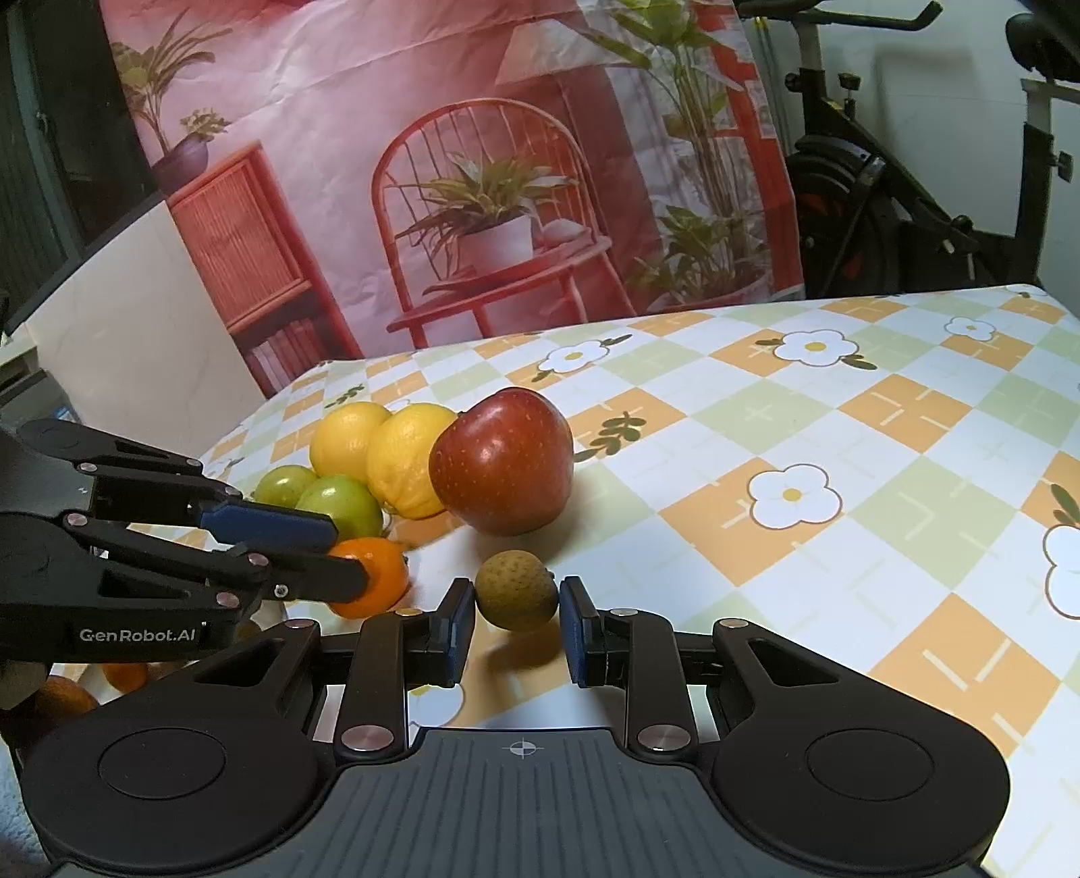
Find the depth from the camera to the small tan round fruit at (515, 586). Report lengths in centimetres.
14.6 centimetres from the camera.
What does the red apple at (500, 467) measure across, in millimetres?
Around 61 millimetres, I'd say.
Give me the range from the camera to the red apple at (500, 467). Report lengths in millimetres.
Looks like 193 millimetres.
